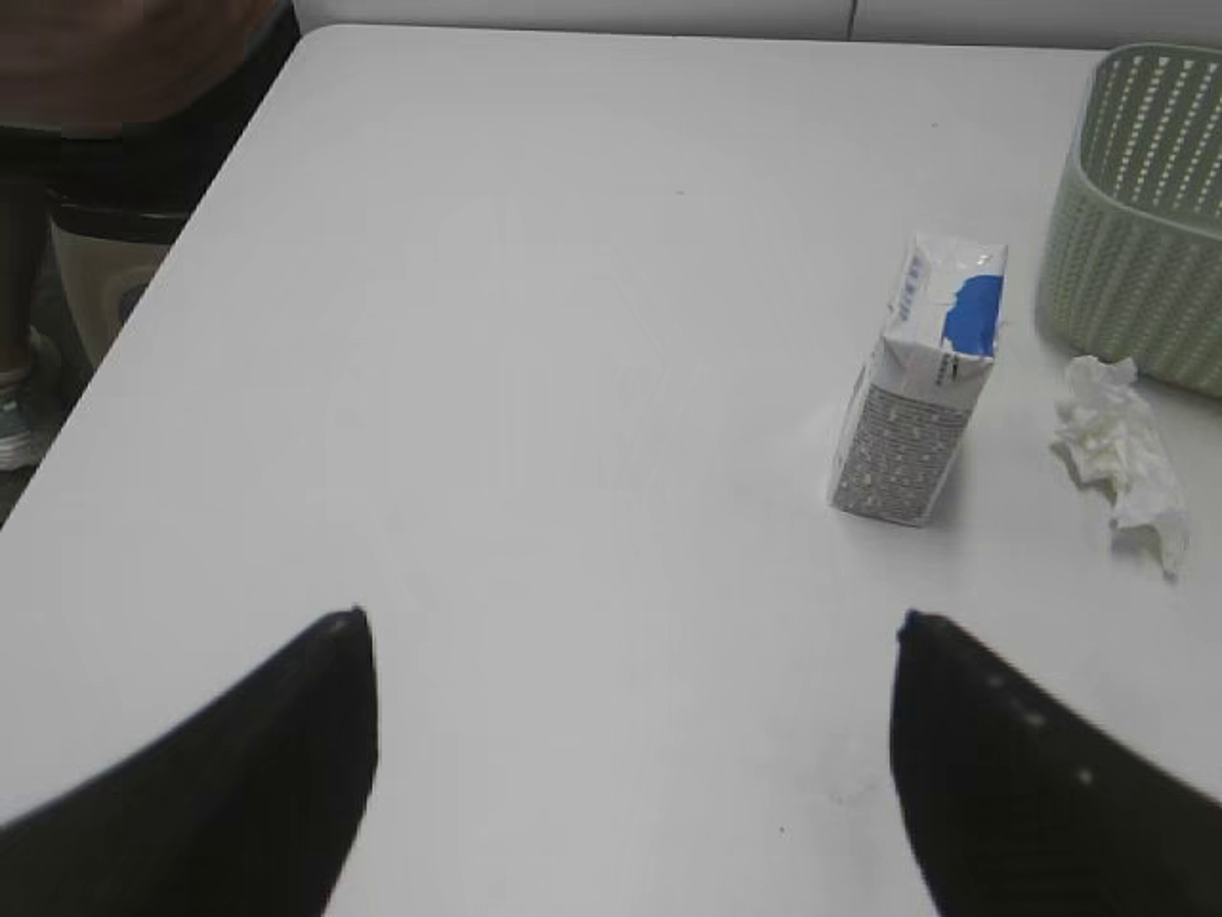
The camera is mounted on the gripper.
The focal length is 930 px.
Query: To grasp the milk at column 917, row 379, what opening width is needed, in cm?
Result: 3.9 centimeters
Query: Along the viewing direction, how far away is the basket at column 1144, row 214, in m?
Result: 0.384 meters
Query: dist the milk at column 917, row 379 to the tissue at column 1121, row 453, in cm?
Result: 12.8 centimeters
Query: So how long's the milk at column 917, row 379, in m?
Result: 0.119 meters
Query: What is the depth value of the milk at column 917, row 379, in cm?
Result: 33.6 centimeters
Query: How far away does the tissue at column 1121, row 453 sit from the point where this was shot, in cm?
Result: 40.1 centimeters
